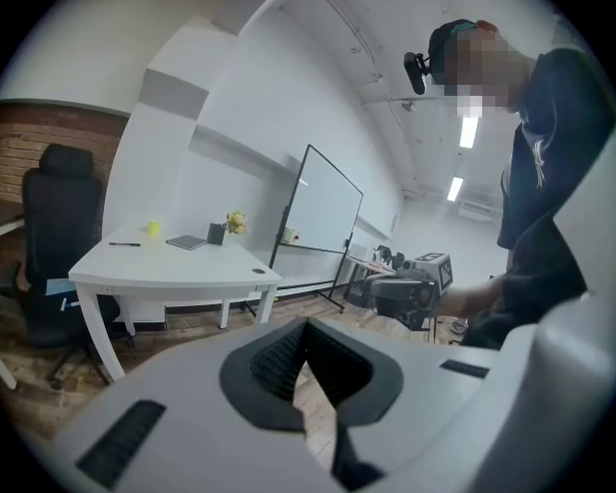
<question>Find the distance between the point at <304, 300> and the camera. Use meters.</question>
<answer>Somewhere near 2.14 m.</answer>
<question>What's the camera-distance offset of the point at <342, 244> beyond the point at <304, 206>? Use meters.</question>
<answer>Looks like 0.70 m.</answer>
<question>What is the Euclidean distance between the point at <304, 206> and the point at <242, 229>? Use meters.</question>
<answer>That's roughly 0.64 m.</answer>
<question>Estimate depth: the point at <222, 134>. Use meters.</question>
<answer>Depth: 0.79 m.</answer>
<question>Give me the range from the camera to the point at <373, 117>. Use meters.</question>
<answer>I'd say 1.93 m.</answer>
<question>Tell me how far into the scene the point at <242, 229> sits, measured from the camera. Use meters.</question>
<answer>It's 0.86 m away.</answer>
